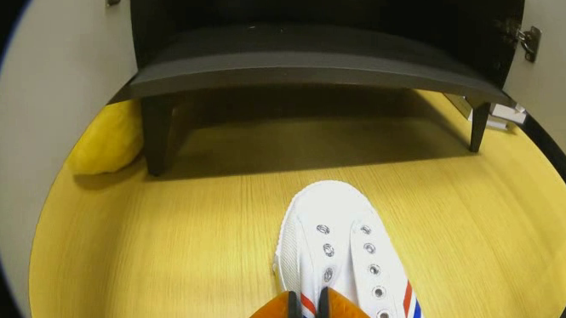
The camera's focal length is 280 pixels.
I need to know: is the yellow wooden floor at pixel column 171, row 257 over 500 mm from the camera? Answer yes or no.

no

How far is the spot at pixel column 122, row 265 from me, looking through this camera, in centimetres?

20.1 cm

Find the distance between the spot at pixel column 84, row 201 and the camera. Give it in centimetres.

25.5 cm

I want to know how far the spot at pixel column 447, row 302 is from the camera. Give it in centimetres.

17.0 cm

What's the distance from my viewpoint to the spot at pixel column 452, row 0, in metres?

0.301 m

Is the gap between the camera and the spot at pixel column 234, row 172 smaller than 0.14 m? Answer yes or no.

no

